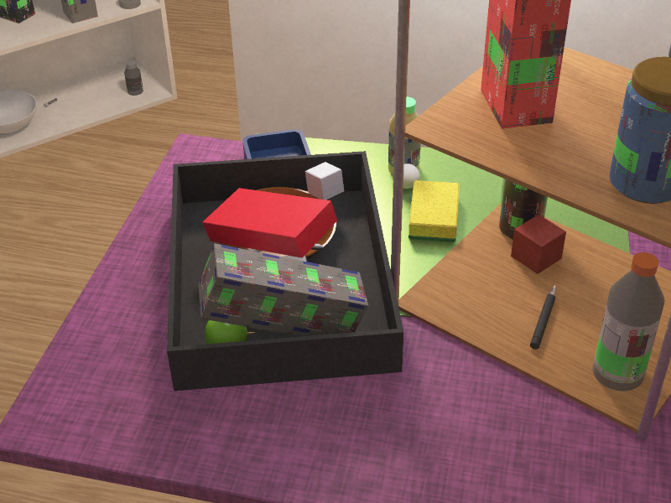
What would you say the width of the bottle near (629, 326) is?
The real-world width of the bottle near (629, 326) is close to 0.2 feet.

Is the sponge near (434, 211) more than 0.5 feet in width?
no

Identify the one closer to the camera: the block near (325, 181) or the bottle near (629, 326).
Of the two, the block near (325, 181) and the bottle near (629, 326), the one nearest the camera is the bottle.

